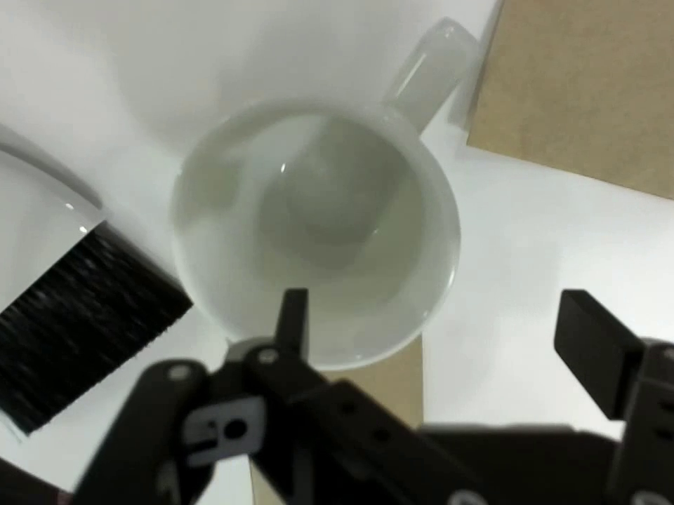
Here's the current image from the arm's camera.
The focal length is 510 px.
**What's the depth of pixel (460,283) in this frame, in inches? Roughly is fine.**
10 in

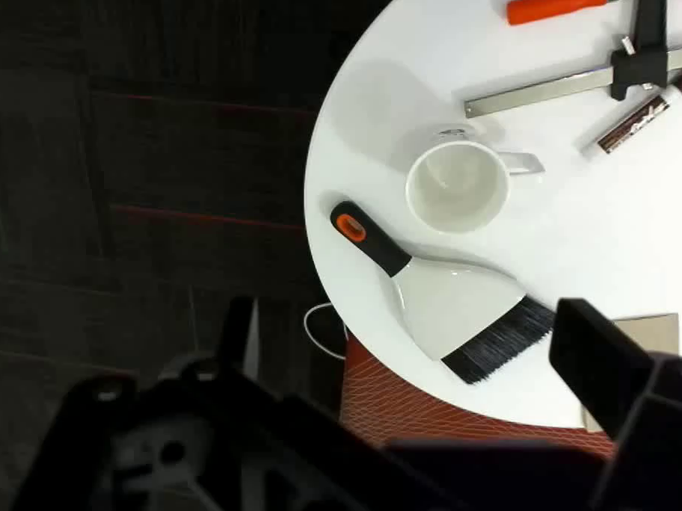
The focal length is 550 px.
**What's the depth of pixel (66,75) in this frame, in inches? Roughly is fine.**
53 in

